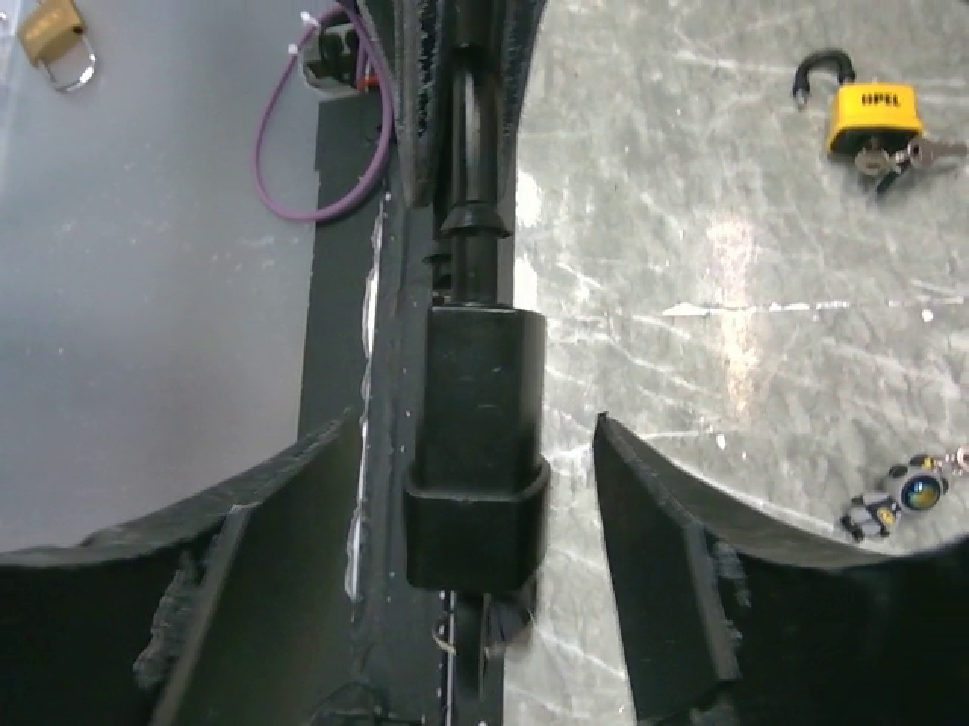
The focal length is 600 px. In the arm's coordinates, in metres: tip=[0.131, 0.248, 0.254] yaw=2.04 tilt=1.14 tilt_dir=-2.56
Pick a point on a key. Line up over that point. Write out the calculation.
Key: pixel (927, 152)
Spot straight below the gripper: (581, 483)
Error right in the image ≈ 0.214 m
Error up in the image ≈ 0.191 m
Image right, in the arm's axes = (cos(yaw), sin(yaw)) = (cos(2.04), sin(2.04)) = (-0.452, 0.892)
Image up, in the arm's axes = (-sin(yaw), cos(yaw)) = (-0.892, -0.452)
Move = error right * image right + error up * image up = 0.214 * (-0.452, 0.892) + 0.191 * (-0.892, -0.452) = (-0.267, 0.105) m
New position = tip + move = (0.131, 0.248) + (-0.267, 0.105) = (-0.136, 0.353) m
Distance to move = sqrt((-0.267)^2 + 0.105^2) = 0.287 m
Lined up already (within 0.02 m)? 0.287 >= 0.02, so no
